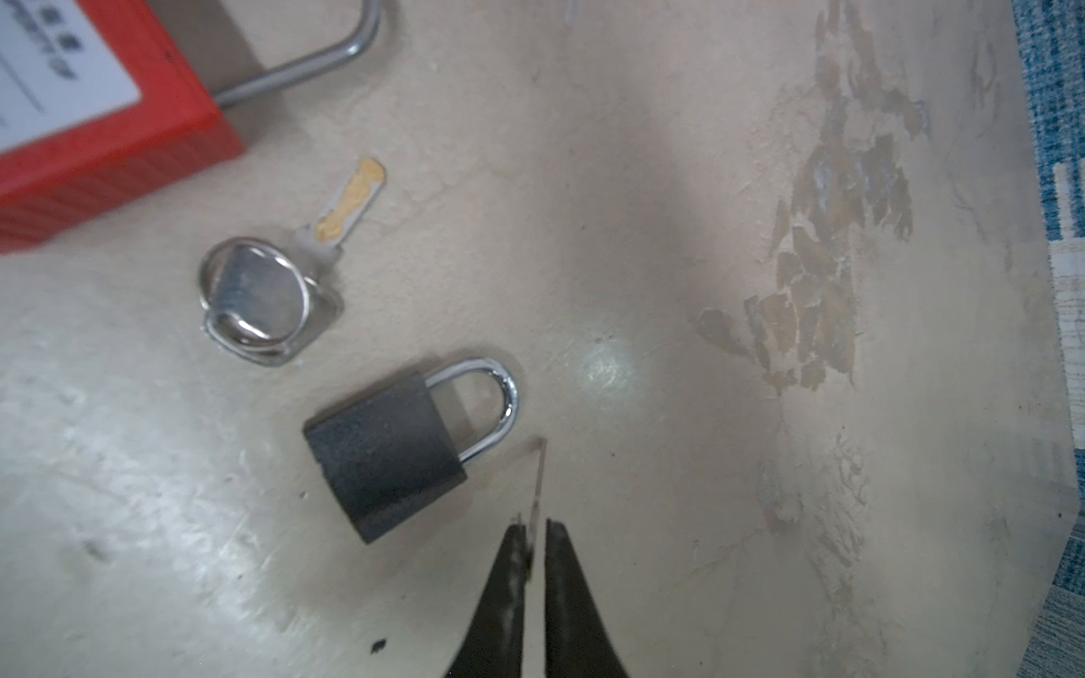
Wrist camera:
I'm about to grab the small black padlock. How wide is it (cm)? Just the number. 3.1
Not the pixel distance, the real one: how far is the small black padlock seen at (386, 452) from the thin key seen at (537, 481) (cm)? Just the number. 5.2
Please tell me whether the small black padlock or the thin key is farther from the camera. thin key
